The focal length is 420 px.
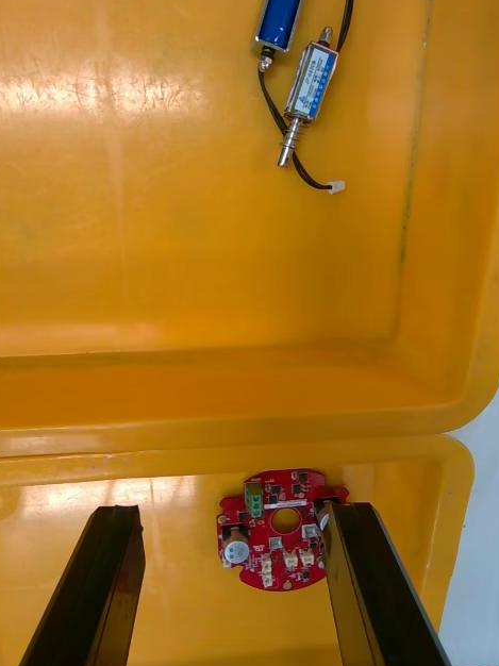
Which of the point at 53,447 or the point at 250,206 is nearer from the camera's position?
the point at 53,447

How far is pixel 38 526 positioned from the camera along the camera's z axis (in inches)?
10.81

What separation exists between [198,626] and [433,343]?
10.96 inches

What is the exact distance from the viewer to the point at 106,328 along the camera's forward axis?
9.10 inches

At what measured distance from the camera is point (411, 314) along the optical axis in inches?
9.12

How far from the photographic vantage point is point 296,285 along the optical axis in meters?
0.233

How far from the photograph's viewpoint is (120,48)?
184 millimetres

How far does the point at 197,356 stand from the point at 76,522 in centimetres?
14.8

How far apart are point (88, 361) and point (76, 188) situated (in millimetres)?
92

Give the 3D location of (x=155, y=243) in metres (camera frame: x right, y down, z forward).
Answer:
(-0.049, -0.047, 0.217)

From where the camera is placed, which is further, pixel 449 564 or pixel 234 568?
pixel 234 568

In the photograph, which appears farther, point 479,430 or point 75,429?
point 479,430

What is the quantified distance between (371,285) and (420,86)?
10.2 cm

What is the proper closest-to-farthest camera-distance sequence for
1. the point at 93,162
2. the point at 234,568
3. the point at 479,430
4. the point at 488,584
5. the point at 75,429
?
the point at 75,429 → the point at 93,162 → the point at 479,430 → the point at 234,568 → the point at 488,584

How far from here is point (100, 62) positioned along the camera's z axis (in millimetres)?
185

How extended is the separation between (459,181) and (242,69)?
112mm

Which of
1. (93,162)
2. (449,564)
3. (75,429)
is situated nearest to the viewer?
(75,429)

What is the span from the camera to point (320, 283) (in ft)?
0.768

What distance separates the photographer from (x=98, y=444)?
0.598 feet

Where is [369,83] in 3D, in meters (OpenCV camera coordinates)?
(0.058, -0.121, 0.199)

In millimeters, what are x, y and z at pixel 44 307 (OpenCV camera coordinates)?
(-112, -14, 224)

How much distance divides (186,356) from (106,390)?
0.162 feet

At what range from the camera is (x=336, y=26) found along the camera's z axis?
0.617 ft
